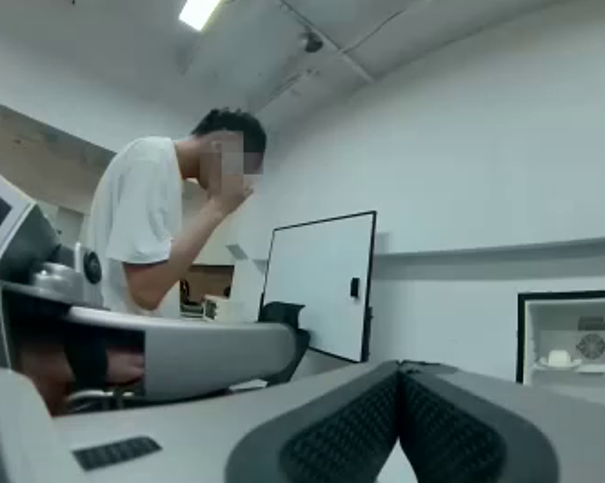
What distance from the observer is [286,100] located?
2797 mm

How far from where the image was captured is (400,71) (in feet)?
6.216

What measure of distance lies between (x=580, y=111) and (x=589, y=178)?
377 mm

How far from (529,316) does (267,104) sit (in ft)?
10.133

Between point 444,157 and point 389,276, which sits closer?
point 444,157

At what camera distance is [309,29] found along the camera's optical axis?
5.703 feet

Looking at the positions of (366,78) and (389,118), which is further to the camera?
(366,78)

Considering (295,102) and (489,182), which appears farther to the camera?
(295,102)

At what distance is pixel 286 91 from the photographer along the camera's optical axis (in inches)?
103.68

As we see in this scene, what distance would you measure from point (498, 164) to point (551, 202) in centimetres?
35.2

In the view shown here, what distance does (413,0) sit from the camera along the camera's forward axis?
4.314 feet

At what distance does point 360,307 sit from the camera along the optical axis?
1.517m

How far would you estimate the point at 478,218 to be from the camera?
1161 millimetres

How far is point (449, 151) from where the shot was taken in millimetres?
1376

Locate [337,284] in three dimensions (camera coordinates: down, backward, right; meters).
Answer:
(0.269, -1.723, 0.208)

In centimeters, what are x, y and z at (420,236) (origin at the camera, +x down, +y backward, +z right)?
(-2.1, -143.5, 65.1)

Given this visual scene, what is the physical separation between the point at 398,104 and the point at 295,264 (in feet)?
4.762

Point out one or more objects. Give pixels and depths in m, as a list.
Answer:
- fridge (595,347): 0.497 m
